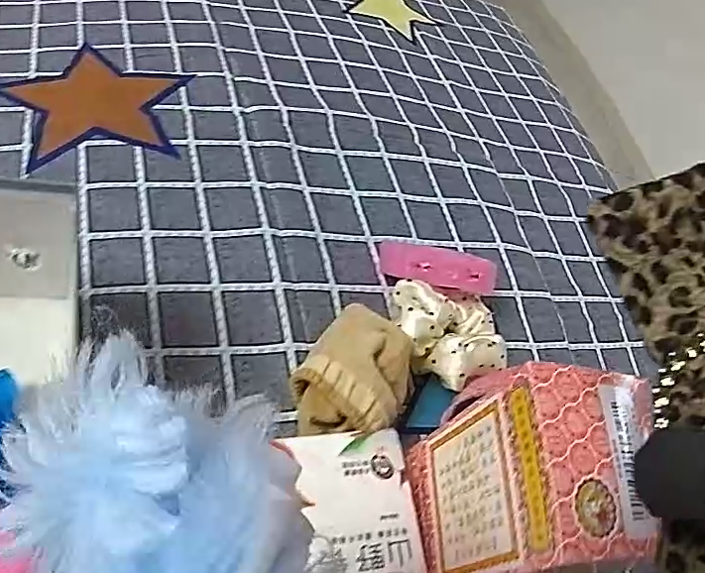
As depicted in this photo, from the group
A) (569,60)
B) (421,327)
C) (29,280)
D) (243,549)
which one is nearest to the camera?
(243,549)

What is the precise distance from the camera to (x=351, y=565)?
23.5cm

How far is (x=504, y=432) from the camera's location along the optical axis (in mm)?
230

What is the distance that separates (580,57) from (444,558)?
7.615 ft

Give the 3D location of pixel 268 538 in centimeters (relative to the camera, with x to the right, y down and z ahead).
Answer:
(-1.1, 3.4, 7.7)

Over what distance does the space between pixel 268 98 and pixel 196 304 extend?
213 mm

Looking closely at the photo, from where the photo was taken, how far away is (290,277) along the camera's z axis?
386 mm

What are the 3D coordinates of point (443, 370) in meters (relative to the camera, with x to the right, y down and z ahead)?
(0.053, 0.046, 0.349)

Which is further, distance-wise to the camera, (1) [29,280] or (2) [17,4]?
(2) [17,4]

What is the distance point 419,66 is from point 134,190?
35.1 centimetres

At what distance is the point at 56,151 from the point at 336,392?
252 mm

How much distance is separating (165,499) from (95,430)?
0.015m

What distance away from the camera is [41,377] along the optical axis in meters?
0.286

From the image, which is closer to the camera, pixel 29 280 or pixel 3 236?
pixel 3 236

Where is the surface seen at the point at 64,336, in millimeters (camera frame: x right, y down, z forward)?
(-155, 24, 305)

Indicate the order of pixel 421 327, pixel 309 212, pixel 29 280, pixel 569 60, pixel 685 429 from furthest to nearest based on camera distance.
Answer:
pixel 569 60 → pixel 309 212 → pixel 421 327 → pixel 29 280 → pixel 685 429

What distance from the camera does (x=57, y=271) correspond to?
297mm

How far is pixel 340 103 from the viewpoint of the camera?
51.2 centimetres

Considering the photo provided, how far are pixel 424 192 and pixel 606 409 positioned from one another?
0.288m

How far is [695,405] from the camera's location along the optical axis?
121mm

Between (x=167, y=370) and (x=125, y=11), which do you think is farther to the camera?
(x=125, y=11)

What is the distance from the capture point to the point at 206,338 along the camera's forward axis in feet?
1.119

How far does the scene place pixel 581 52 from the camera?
7.094ft
